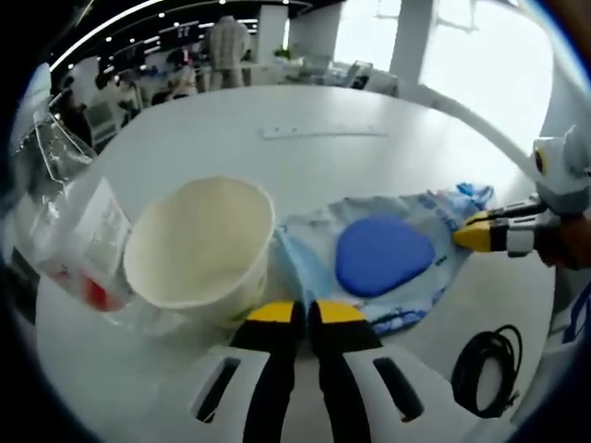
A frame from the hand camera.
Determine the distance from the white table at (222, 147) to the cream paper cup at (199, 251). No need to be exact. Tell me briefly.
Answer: Around 9 inches, point to point.
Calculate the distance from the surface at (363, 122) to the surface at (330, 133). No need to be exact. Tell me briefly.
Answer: About 6 inches.
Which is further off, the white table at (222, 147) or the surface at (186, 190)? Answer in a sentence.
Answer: The white table at (222, 147), it's more distant.
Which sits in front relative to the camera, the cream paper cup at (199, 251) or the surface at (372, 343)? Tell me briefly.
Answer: Looks like the surface at (372, 343).
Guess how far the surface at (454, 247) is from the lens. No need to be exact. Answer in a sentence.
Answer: The depth is 7 inches.
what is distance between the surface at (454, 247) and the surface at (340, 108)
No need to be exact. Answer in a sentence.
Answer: It's about 19 inches.
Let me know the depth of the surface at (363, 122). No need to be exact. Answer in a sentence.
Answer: It's roughly 17 inches from the lens.
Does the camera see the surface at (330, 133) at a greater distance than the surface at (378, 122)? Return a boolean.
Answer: false
